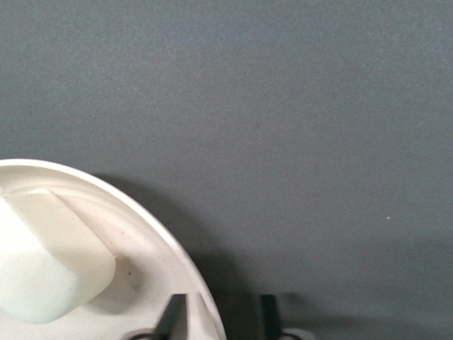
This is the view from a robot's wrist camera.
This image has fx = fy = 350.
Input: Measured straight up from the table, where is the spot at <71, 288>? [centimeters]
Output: 3.8
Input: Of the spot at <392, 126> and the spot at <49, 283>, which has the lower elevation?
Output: spot at <392, 126>
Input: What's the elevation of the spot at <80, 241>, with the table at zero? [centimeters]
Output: 2.5
